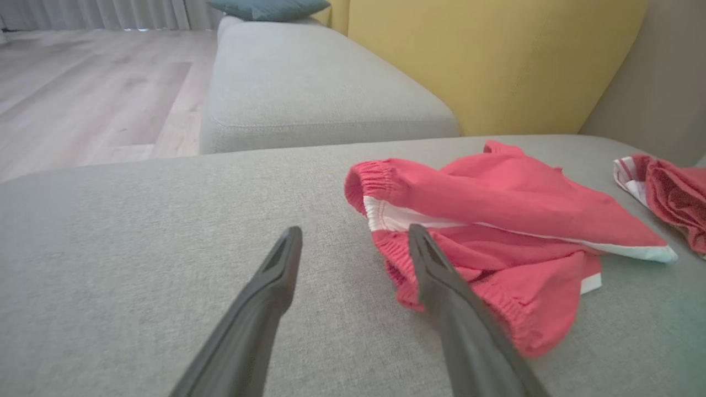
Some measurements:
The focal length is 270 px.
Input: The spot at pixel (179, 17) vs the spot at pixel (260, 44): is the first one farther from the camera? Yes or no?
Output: yes
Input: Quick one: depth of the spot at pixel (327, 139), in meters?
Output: 0.516 m
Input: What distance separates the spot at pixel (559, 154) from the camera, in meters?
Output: 0.400 m
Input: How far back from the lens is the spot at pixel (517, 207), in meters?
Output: 0.167 m
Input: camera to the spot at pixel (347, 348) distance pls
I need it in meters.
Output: 0.160 m
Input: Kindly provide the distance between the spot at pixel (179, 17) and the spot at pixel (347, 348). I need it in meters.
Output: 3.701 m
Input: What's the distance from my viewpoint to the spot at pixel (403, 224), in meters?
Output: 0.160 m
